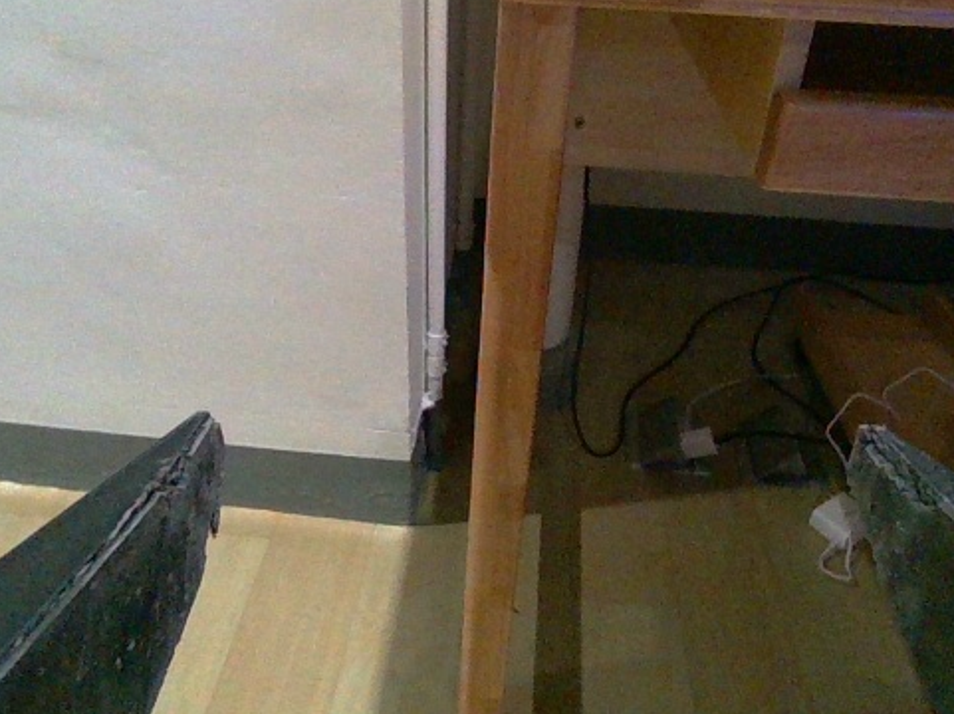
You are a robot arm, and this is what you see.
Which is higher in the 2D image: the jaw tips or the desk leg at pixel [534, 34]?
The desk leg at pixel [534, 34].
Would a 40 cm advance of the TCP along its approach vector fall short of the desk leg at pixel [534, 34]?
No.
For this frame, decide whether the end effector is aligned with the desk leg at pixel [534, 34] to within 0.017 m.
No.
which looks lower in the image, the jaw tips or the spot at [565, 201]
The jaw tips.
